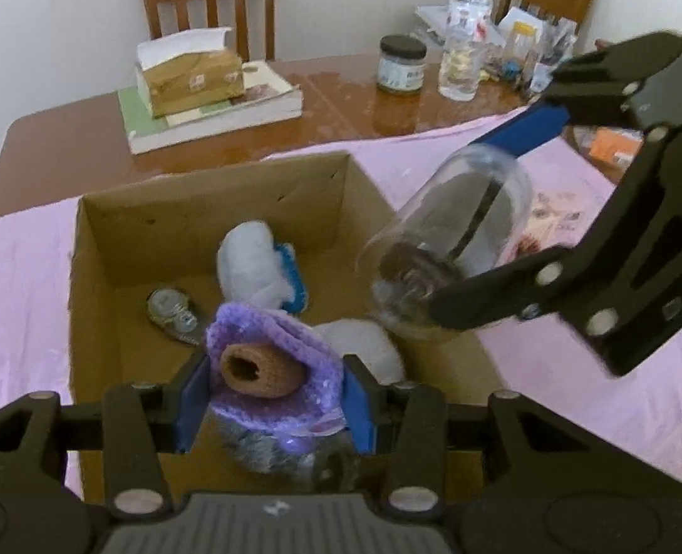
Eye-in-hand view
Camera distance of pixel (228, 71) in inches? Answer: 21.9
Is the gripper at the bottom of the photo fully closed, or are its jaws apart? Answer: Jaws apart, around an object
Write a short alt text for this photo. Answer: Robot grippers work over an open box of assorted items on a table partly covered with a pink cloth.
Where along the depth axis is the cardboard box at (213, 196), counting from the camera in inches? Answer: 13.7
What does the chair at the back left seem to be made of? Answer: Wood
